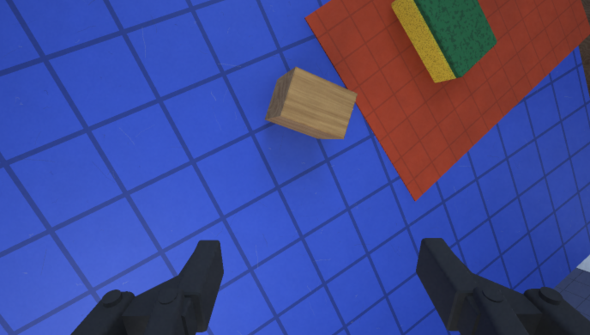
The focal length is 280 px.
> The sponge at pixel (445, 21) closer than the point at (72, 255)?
no
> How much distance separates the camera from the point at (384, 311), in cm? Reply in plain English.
From where the picture was taken, the point at (384, 311) is about 31.3 cm away.
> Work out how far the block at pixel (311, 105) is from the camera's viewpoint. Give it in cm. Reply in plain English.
The camera depth at the block at pixel (311, 105) is 20.7 cm.
